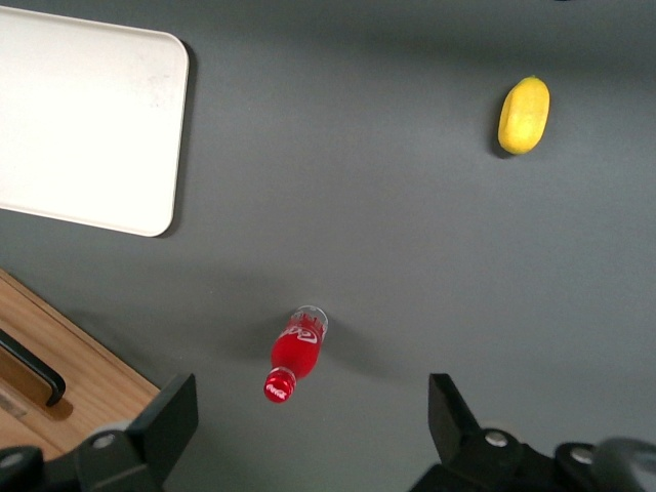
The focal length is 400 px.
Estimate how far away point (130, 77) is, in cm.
53.0
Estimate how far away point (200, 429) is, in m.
0.606
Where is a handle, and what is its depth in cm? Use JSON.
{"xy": [44, 371], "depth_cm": 46.0}
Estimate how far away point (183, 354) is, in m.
0.587
